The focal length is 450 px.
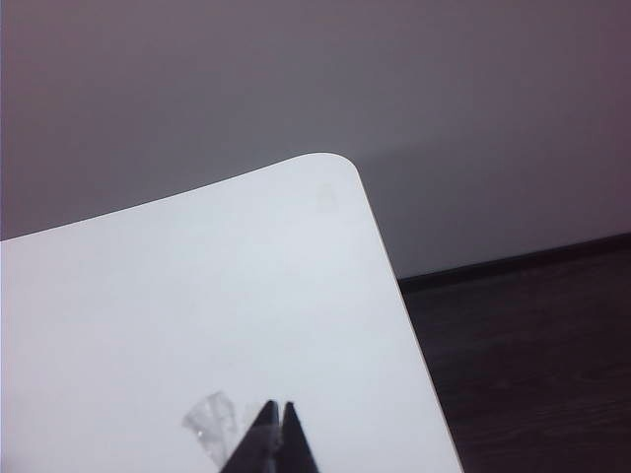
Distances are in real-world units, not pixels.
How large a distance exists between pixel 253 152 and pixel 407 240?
0.412m

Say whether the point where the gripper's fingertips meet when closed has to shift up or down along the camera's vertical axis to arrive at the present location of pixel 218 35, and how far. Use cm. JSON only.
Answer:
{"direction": "up", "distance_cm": 31.5}

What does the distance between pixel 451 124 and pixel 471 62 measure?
0.357ft

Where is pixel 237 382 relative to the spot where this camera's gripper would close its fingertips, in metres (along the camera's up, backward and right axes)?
(-0.061, -0.201, -0.047)

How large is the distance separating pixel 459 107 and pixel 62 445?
0.701 metres

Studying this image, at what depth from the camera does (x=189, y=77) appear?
0.662 metres

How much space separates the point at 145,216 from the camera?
1.471ft

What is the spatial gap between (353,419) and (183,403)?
111 millimetres

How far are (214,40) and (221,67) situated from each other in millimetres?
38

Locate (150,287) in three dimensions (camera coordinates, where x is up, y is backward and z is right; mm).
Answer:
(-44, -376, -143)

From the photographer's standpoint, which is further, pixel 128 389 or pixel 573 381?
pixel 573 381

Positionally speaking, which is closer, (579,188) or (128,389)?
(128,389)

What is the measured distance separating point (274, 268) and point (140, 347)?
11.6 cm

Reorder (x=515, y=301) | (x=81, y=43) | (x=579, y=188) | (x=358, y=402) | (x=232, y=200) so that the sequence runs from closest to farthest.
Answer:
(x=358, y=402), (x=232, y=200), (x=81, y=43), (x=579, y=188), (x=515, y=301)

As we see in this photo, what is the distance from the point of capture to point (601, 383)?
1.001 metres

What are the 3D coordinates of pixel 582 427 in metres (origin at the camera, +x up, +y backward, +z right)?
(-0.407, -0.951, 0.552)

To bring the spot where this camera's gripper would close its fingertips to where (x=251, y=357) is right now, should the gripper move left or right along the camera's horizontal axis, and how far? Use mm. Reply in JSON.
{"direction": "left", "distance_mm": 39}

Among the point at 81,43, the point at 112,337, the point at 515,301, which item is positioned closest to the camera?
the point at 112,337

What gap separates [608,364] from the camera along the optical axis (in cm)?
102.5

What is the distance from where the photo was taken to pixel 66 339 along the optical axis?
34.7 centimetres

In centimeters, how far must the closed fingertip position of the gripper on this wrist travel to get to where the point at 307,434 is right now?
19.0

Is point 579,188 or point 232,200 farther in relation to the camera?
point 579,188

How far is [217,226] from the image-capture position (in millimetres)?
419

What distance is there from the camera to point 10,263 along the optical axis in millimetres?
430

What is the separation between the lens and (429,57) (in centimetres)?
68.3

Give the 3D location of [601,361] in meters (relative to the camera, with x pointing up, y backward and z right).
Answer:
(-0.289, -1.031, 0.643)

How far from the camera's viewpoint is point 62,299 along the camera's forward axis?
0.381 metres
